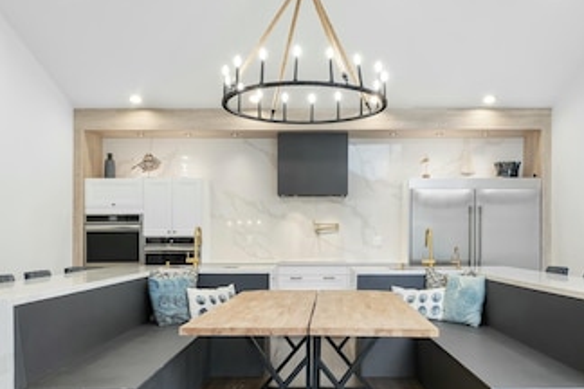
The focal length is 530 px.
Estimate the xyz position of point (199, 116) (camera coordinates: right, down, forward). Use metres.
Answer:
(-1.07, -0.88, 6.34)

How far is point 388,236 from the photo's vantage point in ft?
22.0

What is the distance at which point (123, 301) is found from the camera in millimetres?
3779

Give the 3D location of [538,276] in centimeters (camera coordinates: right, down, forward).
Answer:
(175, 59, 361)

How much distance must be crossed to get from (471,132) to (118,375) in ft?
17.2

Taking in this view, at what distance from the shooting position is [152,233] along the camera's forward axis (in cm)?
624

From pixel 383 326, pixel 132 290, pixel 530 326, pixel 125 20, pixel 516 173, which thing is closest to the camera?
pixel 383 326

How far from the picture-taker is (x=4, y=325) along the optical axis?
2395 millimetres

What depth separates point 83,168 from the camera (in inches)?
253

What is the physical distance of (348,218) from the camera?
6.73m

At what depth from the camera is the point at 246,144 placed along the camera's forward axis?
22.6ft

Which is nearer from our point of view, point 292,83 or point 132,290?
point 292,83

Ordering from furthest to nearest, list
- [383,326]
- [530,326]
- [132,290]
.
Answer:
1. [132,290]
2. [530,326]
3. [383,326]

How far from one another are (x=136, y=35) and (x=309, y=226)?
294cm

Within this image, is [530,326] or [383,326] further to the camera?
[530,326]

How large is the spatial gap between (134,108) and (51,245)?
183 centimetres

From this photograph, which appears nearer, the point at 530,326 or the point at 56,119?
the point at 530,326

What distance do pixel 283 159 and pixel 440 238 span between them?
6.83ft

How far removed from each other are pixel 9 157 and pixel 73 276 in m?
2.06

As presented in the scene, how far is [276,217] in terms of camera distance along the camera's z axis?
678 cm

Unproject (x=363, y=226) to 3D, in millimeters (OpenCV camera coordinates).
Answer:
(925, 426, 6716)

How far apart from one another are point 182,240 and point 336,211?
1942mm

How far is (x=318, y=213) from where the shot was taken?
6773 mm
